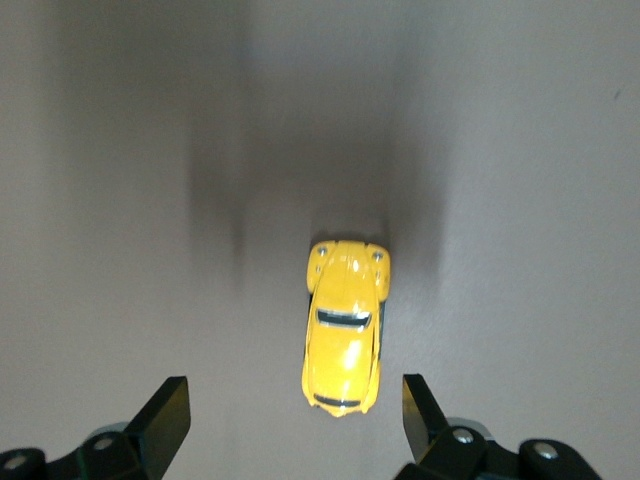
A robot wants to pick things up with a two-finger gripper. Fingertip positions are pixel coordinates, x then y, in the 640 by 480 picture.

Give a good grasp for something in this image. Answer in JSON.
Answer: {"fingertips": [[294, 315], [398, 324]]}

